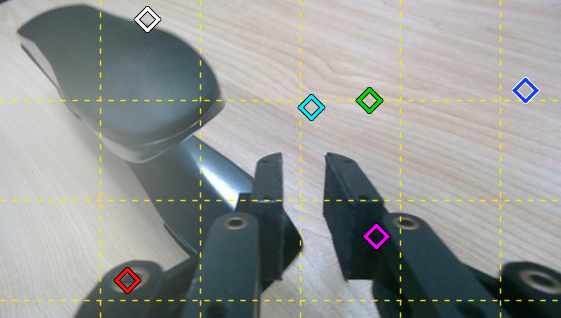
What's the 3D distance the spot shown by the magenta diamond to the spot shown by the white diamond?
332 millimetres.
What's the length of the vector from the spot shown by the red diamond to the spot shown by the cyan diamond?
161 millimetres.
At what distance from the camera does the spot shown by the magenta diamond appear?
73 millimetres.
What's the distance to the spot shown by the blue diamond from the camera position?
183 millimetres.
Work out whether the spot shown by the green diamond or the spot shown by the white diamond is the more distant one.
The spot shown by the white diamond.
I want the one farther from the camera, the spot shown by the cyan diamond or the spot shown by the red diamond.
The spot shown by the cyan diamond.
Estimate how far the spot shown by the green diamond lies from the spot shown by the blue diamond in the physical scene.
98 millimetres.
